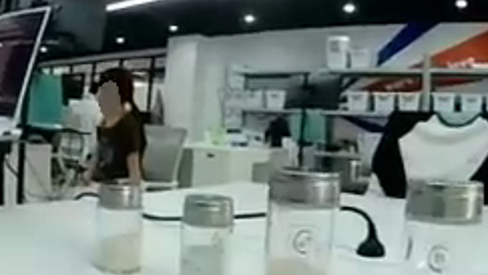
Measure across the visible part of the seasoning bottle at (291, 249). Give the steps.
True size ≈ 4.8 cm
Endpoints: (266, 248), (330, 253)
Size in pixels = sqrt((330 - 266)^2 + (253 - 248)^2) = 64 px
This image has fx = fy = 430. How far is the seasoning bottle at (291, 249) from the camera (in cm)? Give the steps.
Distance from the camera = focal length * true size / size in pixels = 430 * 4.8 / 64 = 32.2 cm
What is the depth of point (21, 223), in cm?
52.0
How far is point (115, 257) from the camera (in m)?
0.387
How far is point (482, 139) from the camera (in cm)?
105.8
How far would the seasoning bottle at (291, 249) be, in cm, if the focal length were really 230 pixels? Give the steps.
Distance from the camera = focal length * true size / size in pixels = 230 * 4.8 / 64 = 17.2 cm
